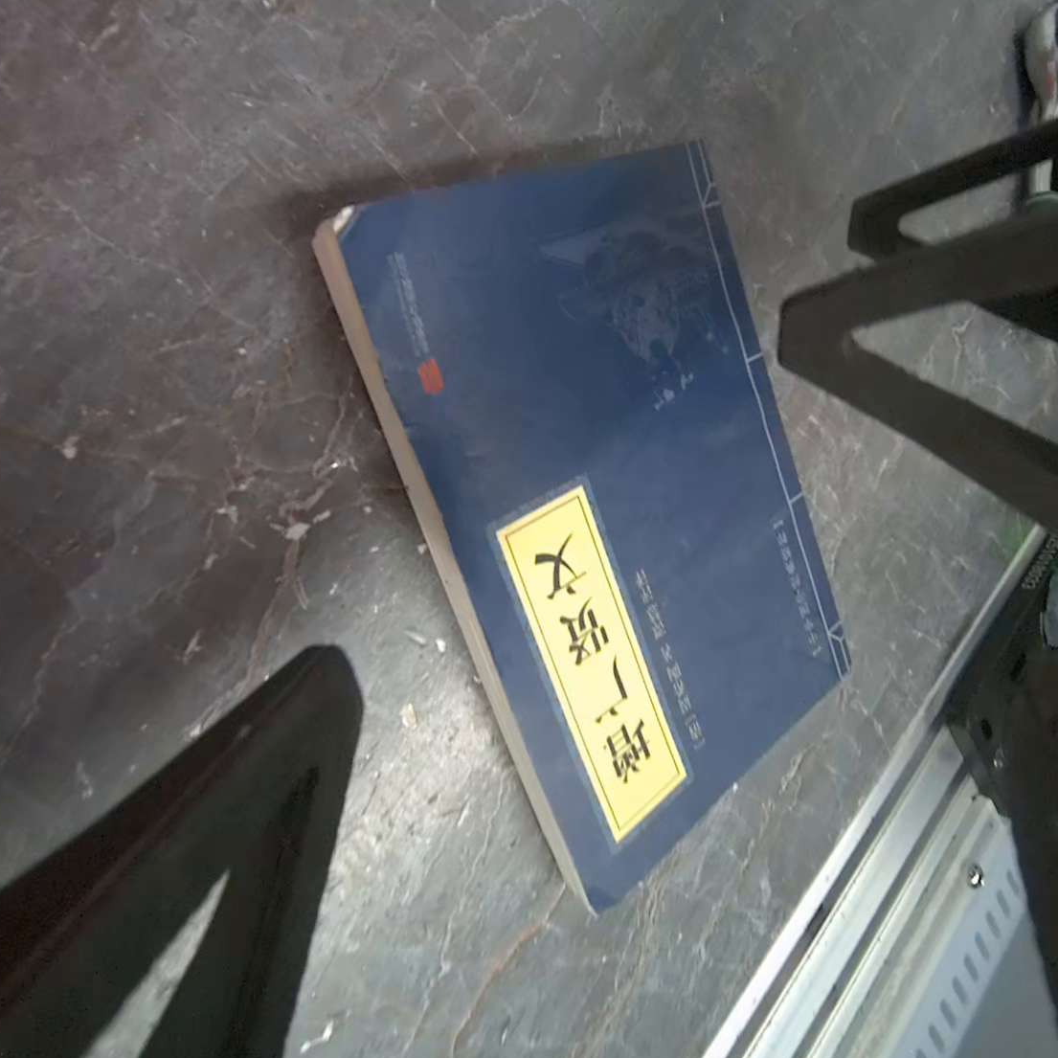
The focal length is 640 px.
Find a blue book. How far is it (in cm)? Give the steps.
Position in the image: (543, 310)
Edges: (500, 177), (730, 785)
Size in pixels = √((730 − 500)² + (785 − 177)²) = 650 px
Real size ≈ 18.3 cm
Distance = focal length × real size / size in pixels = 640 × 18.3 / 650 = 18.0 cm
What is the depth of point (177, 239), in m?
0.165
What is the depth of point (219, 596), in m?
0.157
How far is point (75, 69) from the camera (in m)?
0.155
